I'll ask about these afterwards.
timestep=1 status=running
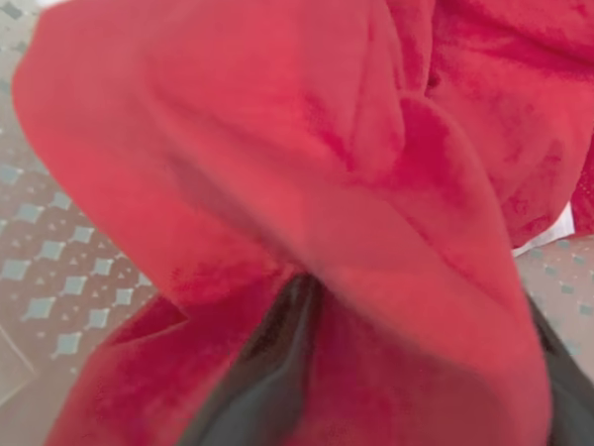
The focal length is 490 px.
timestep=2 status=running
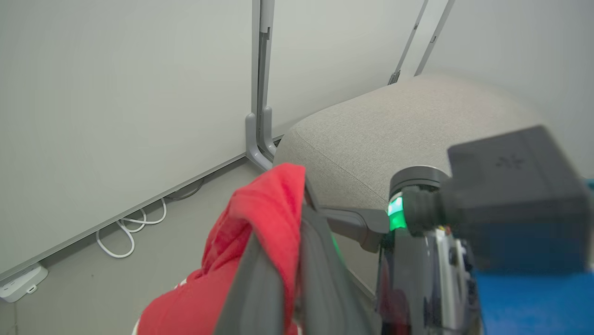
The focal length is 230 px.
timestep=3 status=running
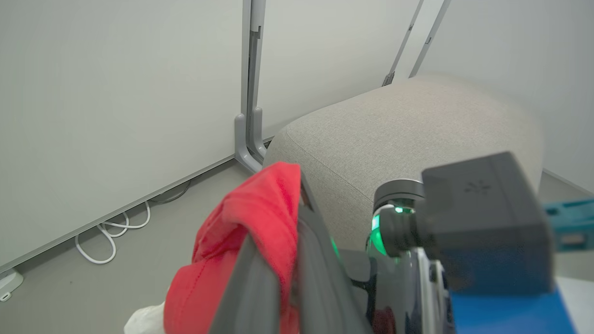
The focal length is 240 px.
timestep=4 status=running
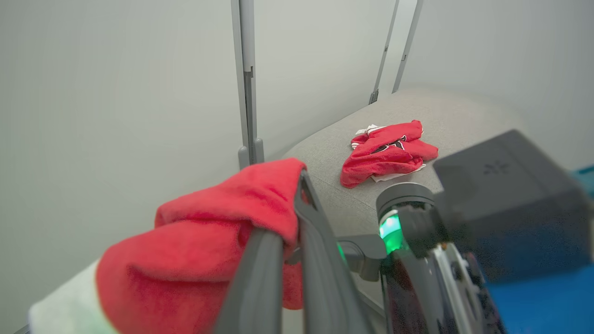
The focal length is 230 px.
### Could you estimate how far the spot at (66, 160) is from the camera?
42.0 centimetres

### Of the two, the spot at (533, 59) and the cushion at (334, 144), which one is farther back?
the spot at (533, 59)

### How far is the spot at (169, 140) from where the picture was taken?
57.3 centimetres

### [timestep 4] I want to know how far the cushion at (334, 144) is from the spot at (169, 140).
42.7 centimetres

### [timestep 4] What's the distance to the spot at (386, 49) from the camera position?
140.1 centimetres

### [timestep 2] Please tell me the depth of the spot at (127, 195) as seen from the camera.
60.1 centimetres

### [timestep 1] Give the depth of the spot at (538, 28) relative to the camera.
13.7 centimetres

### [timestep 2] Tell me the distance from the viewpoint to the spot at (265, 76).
72.5 centimetres

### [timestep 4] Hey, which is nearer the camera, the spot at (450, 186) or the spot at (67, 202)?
the spot at (450, 186)

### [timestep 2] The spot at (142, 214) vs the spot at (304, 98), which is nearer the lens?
the spot at (142, 214)

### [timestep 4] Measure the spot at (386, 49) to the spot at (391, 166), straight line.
124.8 centimetres

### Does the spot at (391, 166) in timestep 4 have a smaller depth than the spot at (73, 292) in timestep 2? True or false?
true

